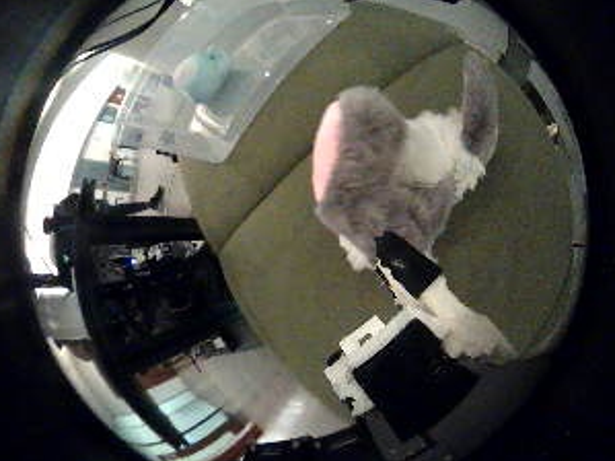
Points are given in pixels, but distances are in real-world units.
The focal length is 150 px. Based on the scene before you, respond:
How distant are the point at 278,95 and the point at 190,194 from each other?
0.28 m

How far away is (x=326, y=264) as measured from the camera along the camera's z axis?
0.576 feet

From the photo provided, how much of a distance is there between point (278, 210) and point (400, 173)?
160mm

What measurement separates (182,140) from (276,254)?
0.19m

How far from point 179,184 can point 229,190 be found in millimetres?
1488

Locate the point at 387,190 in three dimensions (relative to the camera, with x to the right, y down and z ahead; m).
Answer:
(0.037, -0.018, 0.065)

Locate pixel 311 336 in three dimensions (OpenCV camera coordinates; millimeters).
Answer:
(6, 144, 188)

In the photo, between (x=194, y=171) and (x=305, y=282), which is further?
(x=194, y=171)

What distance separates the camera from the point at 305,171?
0.18m

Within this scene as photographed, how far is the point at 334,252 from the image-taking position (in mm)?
171

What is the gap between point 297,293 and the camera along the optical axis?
19.3 centimetres

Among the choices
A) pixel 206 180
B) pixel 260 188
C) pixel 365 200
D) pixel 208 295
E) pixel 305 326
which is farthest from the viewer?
pixel 208 295

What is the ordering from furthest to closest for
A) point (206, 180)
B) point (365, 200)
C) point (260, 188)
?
point (206, 180) → point (260, 188) → point (365, 200)

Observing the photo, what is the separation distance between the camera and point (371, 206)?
0.224ft

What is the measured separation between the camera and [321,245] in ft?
0.58

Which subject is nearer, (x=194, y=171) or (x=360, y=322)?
(x=360, y=322)

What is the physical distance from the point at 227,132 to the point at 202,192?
0.474 ft

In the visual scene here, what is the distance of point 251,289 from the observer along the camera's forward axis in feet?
0.75

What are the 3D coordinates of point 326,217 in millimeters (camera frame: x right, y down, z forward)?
(10, -7, 81)

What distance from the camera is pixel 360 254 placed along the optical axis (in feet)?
0.38

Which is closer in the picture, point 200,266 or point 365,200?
point 365,200

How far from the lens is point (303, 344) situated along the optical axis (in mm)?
194

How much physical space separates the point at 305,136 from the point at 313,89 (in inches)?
3.14
